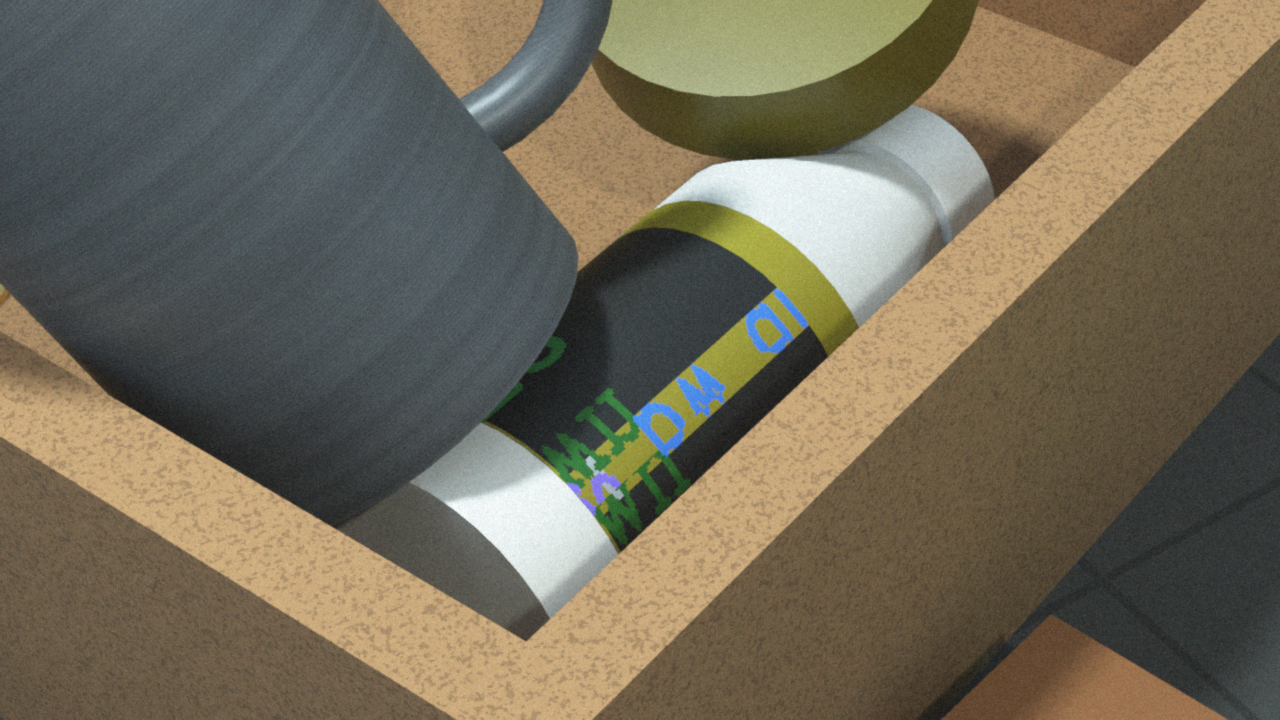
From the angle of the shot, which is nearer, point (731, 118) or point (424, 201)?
point (424, 201)

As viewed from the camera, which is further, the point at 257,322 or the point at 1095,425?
the point at 1095,425

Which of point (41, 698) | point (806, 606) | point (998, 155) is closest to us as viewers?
point (806, 606)

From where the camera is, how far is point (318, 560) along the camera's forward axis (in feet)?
1.029

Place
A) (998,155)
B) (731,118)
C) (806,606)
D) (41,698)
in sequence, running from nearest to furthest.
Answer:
(806,606) < (41,698) < (731,118) < (998,155)

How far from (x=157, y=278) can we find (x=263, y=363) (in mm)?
18

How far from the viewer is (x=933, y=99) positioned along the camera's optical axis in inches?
19.59

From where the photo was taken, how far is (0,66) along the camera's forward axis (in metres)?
0.313

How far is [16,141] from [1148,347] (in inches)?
6.98

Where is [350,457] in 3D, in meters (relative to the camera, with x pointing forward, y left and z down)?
(0.344, 0.039, 0.013)

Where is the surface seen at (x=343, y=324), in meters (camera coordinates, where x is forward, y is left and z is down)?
(0.336, 0.039, -0.005)

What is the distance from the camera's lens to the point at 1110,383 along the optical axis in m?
0.388

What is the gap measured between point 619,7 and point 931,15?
5.2 centimetres

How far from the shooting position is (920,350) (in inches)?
13.28

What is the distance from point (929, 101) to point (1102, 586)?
128mm

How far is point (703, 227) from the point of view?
39.1 centimetres

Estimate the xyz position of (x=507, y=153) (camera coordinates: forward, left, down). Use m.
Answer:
(0.491, 0.026, -0.040)

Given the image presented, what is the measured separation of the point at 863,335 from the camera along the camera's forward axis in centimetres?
34.0

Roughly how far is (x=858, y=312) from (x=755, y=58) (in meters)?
0.046

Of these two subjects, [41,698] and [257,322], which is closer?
[257,322]

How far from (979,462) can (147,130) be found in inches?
4.90

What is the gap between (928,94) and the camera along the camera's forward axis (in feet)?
1.636

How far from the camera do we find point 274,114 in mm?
326
